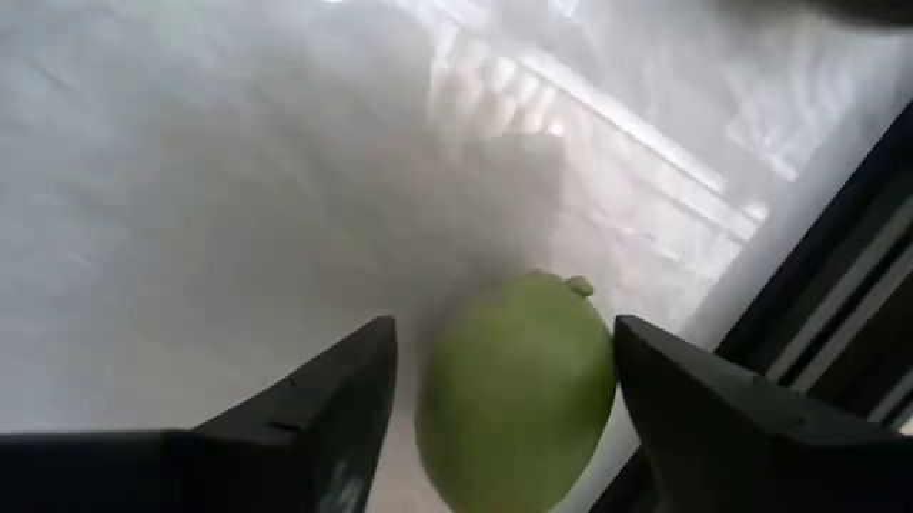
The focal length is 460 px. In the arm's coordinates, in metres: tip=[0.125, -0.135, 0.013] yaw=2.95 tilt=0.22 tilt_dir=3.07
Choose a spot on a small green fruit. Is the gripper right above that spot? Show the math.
Small green fruit: pixel (518, 391)
Going straight down, the gripper lands at: (505, 337)
Error right in the picture ≈ -0.003 m
Error up in the picture ≈ -0.003 m
Picture right, in the arm's axes = (cos(yaw), sin(yaw)) = (cos(2.95), sin(2.95)) = (-0.982, 0.190)
Picture up, in the arm's axes = (-sin(yaw), cos(yaw)) = (-0.190, -0.982)
Move = error right × picture right + error up × picture up = -0.003 × (-0.982, 0.190) + (-0.003) × (-0.190, -0.982) = (0.004, 0.002) m
Goal = tip + move = (0.125, -0.135) + (0.004, 0.002) = (0.129, -0.133) m
Length of the move = √(0.004² + 0.002²) = 0.004 m
Lined up (within 0.02 m)? 0.004 < 0.02, so yes
